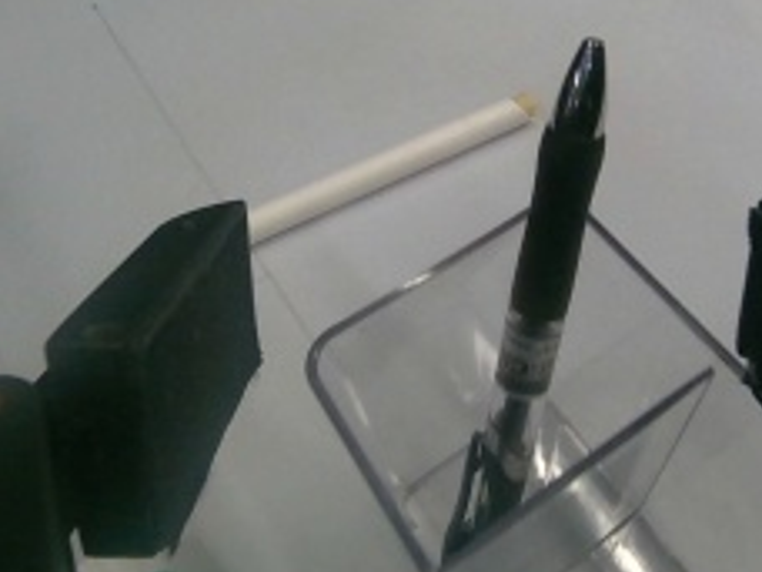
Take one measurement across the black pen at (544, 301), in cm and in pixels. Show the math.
True size ≈ 1.1 cm
Endpoints: (511, 294), (566, 307)
Size in pixels = √((566 - 511)² + (307 - 294)²) = 57 px
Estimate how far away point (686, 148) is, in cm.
27.6
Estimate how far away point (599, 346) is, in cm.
23.3
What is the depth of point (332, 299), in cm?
25.2
